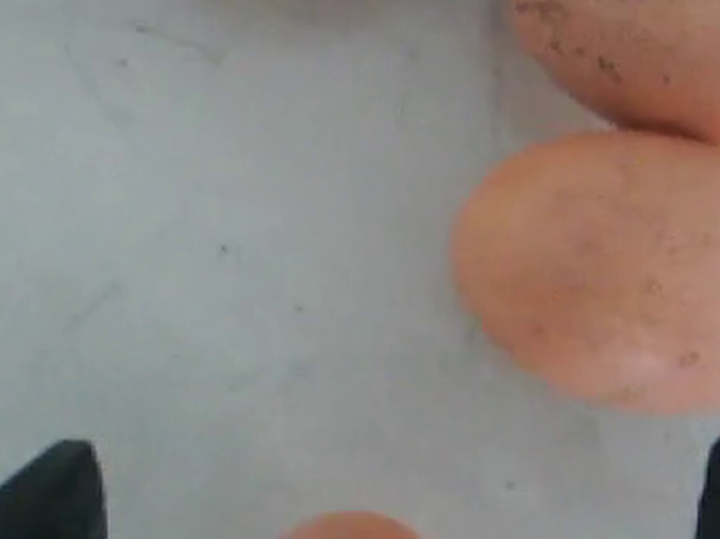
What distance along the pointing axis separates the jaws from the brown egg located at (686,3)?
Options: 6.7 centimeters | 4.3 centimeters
4.3 centimeters
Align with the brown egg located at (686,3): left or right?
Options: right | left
right
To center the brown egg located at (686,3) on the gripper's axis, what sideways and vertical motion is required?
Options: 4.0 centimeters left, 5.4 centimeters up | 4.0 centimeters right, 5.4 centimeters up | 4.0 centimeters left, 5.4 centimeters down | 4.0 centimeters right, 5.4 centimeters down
4.0 centimeters right, 5.4 centimeters up
